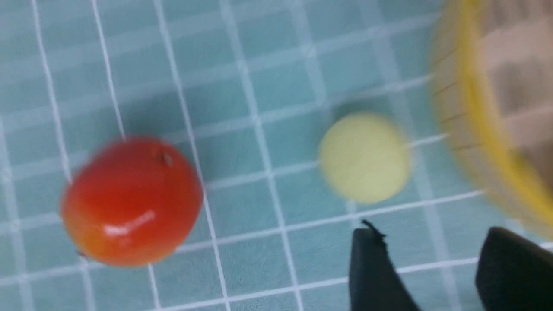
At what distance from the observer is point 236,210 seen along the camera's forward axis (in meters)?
0.251

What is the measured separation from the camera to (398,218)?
240 mm

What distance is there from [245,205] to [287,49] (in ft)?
0.345

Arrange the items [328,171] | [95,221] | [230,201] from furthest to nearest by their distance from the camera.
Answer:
[230,201] → [328,171] → [95,221]

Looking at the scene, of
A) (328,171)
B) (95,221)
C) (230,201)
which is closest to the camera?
(95,221)

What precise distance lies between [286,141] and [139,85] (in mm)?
106

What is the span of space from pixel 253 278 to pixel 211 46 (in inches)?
6.09

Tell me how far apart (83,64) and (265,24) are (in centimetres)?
12.6

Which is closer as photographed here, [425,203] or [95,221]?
[95,221]

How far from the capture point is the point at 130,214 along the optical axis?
191 mm

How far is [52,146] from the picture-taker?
0.266 metres

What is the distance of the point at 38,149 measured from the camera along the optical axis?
10.51 inches

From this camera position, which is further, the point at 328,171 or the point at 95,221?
the point at 328,171

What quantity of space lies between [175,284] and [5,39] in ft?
0.677

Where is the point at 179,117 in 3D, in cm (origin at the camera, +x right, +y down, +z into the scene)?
(-6.6, -2.8, 25.8)

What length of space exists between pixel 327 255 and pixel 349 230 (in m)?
0.021

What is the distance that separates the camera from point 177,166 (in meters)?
0.209

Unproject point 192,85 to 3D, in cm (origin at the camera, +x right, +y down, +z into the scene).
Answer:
(-5.7, -5.0, 25.9)

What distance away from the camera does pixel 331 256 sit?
24.3 centimetres

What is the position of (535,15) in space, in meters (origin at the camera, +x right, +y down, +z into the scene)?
(0.136, -0.077, 0.207)

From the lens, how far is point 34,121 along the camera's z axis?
10.55 inches

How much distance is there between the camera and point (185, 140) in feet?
0.843

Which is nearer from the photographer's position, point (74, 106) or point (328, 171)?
point (328, 171)
